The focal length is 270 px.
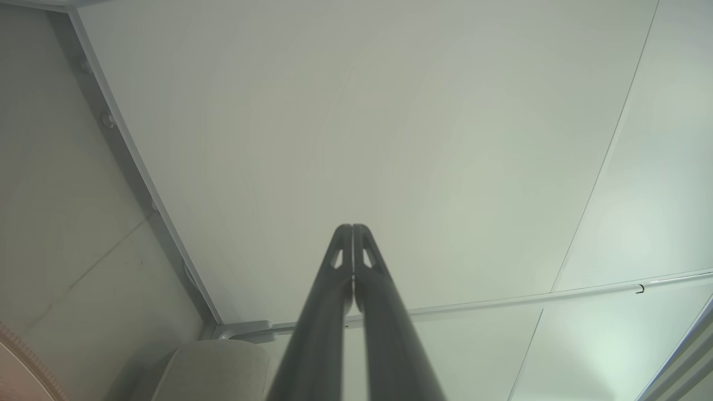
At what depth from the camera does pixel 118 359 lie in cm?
58.5

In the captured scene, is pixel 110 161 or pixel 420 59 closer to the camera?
pixel 420 59

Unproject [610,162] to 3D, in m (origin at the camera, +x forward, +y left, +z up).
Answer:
(0.695, -0.669, 0.131)

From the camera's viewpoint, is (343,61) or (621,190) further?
(621,190)

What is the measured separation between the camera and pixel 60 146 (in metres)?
0.505

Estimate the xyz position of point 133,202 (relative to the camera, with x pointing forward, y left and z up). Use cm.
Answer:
(68.9, 58.3, 2.6)

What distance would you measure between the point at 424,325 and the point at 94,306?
36.87 inches

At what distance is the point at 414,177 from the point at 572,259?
63.2cm

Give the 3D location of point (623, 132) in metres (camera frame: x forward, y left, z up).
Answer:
(0.652, -0.665, 0.201)

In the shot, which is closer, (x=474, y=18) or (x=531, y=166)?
(x=474, y=18)

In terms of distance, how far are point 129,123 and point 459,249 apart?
2.965ft

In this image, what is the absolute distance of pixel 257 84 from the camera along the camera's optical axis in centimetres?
56.1

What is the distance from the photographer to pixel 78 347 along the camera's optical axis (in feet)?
1.627

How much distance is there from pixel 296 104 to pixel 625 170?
2.879 feet

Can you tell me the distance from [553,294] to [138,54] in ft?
4.400

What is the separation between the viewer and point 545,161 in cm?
68.7

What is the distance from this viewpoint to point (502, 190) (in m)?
0.726

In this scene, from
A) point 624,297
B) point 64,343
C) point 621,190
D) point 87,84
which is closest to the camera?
point 64,343

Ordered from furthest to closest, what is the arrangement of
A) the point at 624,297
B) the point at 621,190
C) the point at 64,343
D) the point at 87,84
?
the point at 624,297 > the point at 621,190 > the point at 87,84 > the point at 64,343

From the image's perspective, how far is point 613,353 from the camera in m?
1.179

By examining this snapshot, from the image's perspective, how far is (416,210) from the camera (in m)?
0.750

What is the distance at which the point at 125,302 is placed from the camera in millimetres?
625

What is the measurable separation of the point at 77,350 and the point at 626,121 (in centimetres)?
131.4
